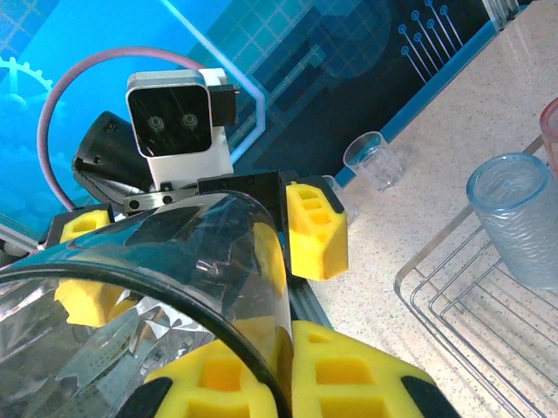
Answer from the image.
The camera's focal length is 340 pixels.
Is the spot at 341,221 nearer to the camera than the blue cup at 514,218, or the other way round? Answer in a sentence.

Of the blue cup at 514,218 and the spot at 341,221, the shallower in depth is the spot at 341,221.

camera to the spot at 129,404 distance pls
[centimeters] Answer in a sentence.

The spot at 129,404 has a depth from the camera of 5.5 cm.

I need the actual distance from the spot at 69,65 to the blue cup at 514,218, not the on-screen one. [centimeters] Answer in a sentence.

Between the spot at 69,65 and the blue cup at 514,218, the distance is 69.0 cm.

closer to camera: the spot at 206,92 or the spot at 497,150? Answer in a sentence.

Depth-wise, of the spot at 206,92 and the spot at 497,150, the nearer is the spot at 206,92.

